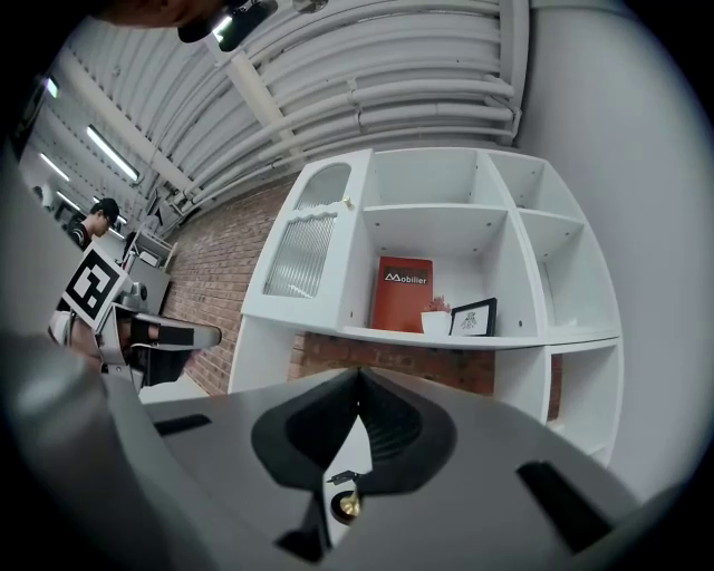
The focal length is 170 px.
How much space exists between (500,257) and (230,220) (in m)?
2.029

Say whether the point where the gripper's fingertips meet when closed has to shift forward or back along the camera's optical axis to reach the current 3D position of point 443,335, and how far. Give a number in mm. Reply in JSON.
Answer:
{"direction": "forward", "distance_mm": 189}

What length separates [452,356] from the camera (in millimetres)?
506

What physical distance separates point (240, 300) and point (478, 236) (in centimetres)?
118.9

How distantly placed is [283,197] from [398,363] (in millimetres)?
1362

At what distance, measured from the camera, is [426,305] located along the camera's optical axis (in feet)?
1.545

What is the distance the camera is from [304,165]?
1.261m

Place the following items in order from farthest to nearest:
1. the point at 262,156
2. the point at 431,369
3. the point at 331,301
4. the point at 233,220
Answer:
the point at 233,220 → the point at 262,156 → the point at 431,369 → the point at 331,301

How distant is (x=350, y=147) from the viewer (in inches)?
43.10

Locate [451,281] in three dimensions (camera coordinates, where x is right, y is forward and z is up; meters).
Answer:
(0.313, 0.538, 0.010)

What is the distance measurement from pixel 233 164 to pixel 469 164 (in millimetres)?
2031

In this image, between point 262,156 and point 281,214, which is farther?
point 262,156

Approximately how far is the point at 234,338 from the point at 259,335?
54.1cm

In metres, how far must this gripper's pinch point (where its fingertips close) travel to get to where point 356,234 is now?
0.347

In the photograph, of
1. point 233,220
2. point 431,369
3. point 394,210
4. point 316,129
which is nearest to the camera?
point 394,210

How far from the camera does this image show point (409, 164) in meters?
0.558

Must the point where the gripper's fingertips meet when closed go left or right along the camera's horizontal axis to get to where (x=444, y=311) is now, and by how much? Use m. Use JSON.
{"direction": "right", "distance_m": 0.173}

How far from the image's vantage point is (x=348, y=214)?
16.57 inches

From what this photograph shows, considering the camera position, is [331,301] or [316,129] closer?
[331,301]

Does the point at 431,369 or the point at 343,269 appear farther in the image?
the point at 431,369

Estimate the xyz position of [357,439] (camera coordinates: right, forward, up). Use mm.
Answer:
(-6, 285, -334)

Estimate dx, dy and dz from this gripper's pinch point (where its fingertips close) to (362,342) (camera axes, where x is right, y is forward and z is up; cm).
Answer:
(1.4, 50.4, -16.6)

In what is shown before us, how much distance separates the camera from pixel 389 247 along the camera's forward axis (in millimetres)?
575

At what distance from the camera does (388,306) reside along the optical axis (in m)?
0.487

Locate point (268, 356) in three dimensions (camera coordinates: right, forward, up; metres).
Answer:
(-0.297, 0.482, -0.233)

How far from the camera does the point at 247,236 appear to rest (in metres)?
1.128

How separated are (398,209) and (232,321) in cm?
104.0
